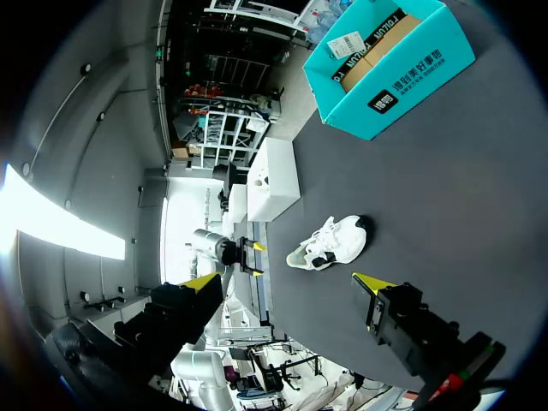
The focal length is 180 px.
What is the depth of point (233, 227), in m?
2.580
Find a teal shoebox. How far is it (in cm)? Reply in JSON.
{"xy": [398, 93], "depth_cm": 25.4}
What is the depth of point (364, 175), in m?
0.445
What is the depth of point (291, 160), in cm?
80.7
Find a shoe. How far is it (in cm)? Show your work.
Pixel: (339, 241)
Endpoints: (318, 230), (348, 263)
Size in the image = √((348 − 318)² + (263 − 230)²) = 45 px
Physical size ≈ 11.8 cm
Depth = focal length × physical size / size in the image = 180 × 11.8 / 45 = 47.2 cm
